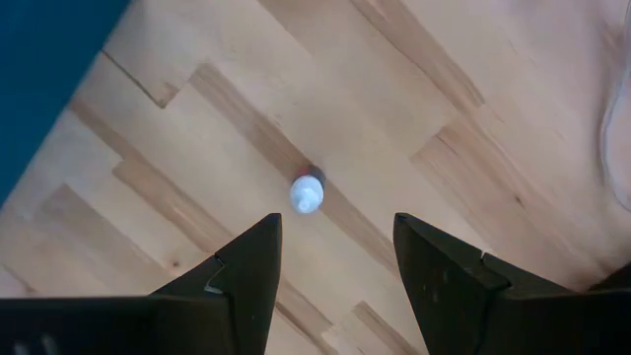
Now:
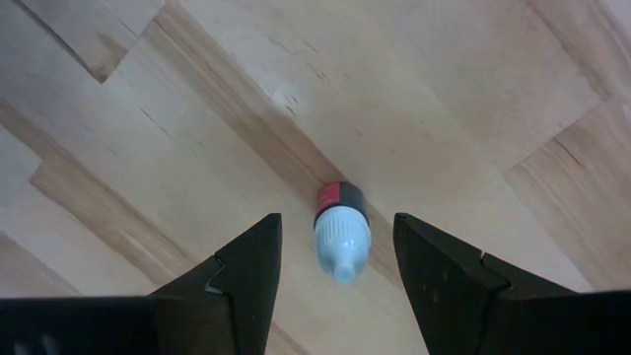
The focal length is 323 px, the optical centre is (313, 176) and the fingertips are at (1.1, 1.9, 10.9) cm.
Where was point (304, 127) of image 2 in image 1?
[285, 133]
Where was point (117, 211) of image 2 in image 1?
[168, 190]
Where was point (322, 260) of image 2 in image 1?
[291, 202]
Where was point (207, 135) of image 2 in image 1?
[228, 140]
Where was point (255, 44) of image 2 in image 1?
[256, 85]
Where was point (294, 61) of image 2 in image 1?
[278, 94]
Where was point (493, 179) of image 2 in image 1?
[403, 162]
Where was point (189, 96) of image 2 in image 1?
[217, 116]
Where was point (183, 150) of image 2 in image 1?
[213, 149]
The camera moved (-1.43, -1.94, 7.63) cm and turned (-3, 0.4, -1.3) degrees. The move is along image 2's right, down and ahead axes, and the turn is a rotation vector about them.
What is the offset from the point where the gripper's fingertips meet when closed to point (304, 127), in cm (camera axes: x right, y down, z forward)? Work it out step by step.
In image 1: (285, 133)
Lens distortion: small
With the camera's turn undone = (285, 133) rotated by (3, -0.4, 1.3) degrees = (284, 115)
Disparity in x = 284 - 304 = -20 px
Pixels from centre = 284 - 313 = -29 px
Depth = (focal length × move right - pixels from centre × move ahead) / disparity = (323 × (-1.43) - (-29) × 7.63) / (-20) = (-461.89 - (-221.27)) / (-20) = -240.62 / (-20) = 12.0 cm
Right of the camera = (x - centre x) × depth / focal length = (304 - 313) × 12.0 / 323 = -0.3 cm
Down from the camera = (y - centre y) × depth / focal length = (127 - 176) × 12.0 / 323 = -1.8 cm
Offset = (right, down, depth) - fingertips = (-0.3, -1.8, 12.0) - (1.1, 1.9, 10.9) = (-1.4, -3.7, 1.1) cm
Between the fingers? no
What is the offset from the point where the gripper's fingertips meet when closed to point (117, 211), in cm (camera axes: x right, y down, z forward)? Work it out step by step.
In image 1: (168, 190)
Lens distortion: small
With the camera's turn undone = (168, 190) rotated by (3, -0.4, 1.3) degrees = (165, 170)
Disparity in x = 165 - 117 = 48 px
Pixels from centre = 165 - 313 = -148 px
Depth = (focal length × move right - pixels from centre × move ahead) / disparity = (323 × (-1.43) - (-148) × 7.63) / 48 = (-461.89 - (-1129.24)) / 48 = 667.35 / 48 = 13.9 cm
Right of the camera = (x - centre x) × depth / focal length = (117 - 313) × 13.9 / 323 = -8.4 cm
Down from the camera = (y - centre y) × depth / focal length = (211 - 176) × 13.9 / 323 = 1.5 cm
Offset = (right, down, depth) - fingertips = (-8.4, 1.5, 13.9) - (1.1, 1.9, 10.9) = (-9.5, -0.4, 3.0) cm
Between the fingers? no
